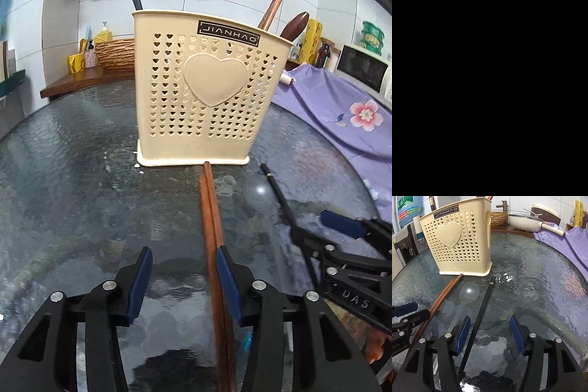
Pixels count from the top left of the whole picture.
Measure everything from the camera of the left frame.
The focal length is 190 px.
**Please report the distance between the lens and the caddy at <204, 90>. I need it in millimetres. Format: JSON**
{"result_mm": 140}

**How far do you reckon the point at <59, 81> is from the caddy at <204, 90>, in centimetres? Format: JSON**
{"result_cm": 79.6}

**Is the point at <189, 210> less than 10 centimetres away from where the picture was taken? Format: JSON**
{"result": false}

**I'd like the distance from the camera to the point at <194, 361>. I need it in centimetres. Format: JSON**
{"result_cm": 8.1}

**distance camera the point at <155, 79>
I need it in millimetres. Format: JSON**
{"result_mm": 125}

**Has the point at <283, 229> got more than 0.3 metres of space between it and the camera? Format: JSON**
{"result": false}

